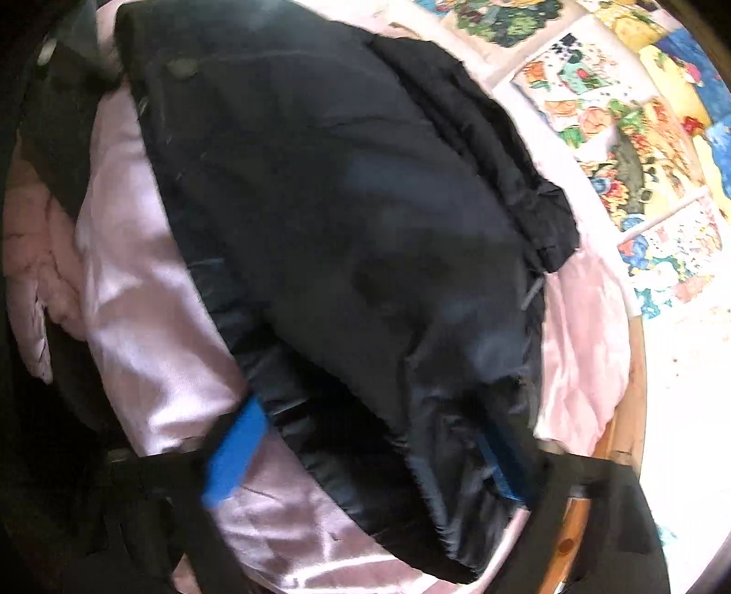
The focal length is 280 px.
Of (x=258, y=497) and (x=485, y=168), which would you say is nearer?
(x=258, y=497)

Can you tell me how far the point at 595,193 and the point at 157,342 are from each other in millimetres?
914

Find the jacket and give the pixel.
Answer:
(348,220)

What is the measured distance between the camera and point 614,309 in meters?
0.457

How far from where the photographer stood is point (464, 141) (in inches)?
13.60

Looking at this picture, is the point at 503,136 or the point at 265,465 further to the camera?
the point at 503,136

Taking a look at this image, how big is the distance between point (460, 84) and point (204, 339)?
51.7cm

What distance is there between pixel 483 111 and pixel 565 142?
1.325 ft

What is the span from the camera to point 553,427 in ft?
0.984

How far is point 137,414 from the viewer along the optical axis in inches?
4.58

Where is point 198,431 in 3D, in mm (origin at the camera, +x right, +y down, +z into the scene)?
(-99, 78, 133)

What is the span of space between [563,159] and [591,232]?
0.223m

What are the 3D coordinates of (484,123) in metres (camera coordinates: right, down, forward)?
(0.186, -0.276, 0.361)

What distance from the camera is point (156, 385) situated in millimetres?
129

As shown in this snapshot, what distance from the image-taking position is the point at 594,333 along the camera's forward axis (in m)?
0.391

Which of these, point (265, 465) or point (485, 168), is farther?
point (485, 168)

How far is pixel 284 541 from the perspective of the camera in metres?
0.127

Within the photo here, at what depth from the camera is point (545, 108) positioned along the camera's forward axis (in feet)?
1.728
